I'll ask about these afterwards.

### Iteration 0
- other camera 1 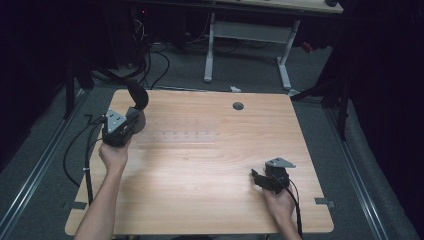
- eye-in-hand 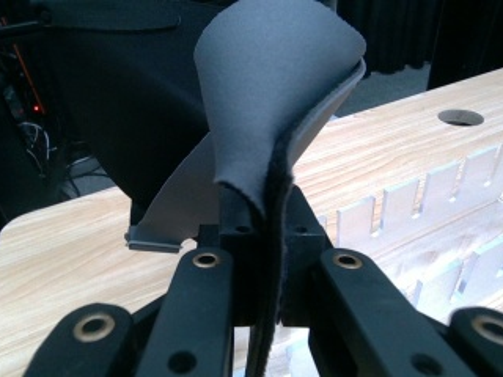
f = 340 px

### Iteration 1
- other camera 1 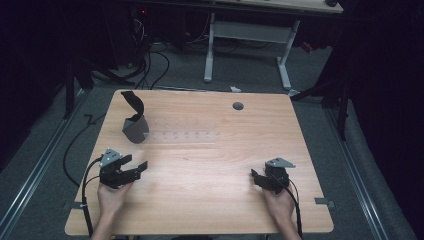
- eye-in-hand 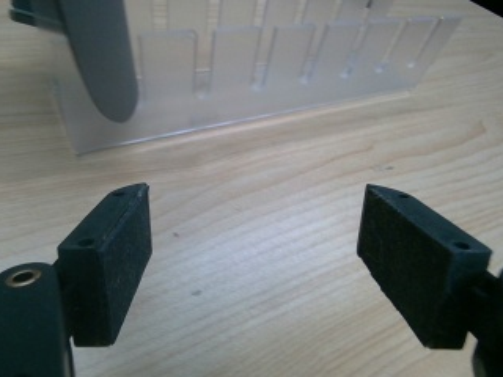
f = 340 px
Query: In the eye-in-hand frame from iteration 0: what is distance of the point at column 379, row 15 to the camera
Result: Looking through the camera, the point at column 379, row 15 is about 2278 mm away.
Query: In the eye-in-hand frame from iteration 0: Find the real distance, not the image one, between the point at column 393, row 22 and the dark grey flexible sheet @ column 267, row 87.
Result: Going straight from the point at column 393, row 22 to the dark grey flexible sheet @ column 267, row 87 covers 2676 mm.
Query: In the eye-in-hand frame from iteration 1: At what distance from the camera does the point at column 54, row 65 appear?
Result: The camera's distance to the point at column 54, row 65 comes out to 139 mm.
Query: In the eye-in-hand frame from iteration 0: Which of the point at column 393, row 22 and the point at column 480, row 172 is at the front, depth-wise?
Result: Of the point at column 393, row 22 and the point at column 480, row 172, the lower depth value goes to the point at column 480, row 172.
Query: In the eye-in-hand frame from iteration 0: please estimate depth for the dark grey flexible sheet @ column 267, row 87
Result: The camera's distance to the dark grey flexible sheet @ column 267, row 87 comes out to 79 mm.
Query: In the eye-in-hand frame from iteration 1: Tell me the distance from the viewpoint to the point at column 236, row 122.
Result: The point at column 236, row 122 sits 230 mm from the camera.
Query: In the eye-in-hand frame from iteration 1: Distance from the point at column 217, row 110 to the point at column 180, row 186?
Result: The point at column 217, row 110 lies at a distance from the point at column 180, row 186 of about 57 mm.
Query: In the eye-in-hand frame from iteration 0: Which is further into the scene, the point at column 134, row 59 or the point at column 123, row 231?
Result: Between the point at column 134, row 59 and the point at column 123, row 231, the object deeper in the scene is the point at column 123, row 231.
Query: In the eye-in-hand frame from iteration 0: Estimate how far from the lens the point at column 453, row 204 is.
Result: The camera sees the point at column 453, row 204 at a depth of 285 mm.
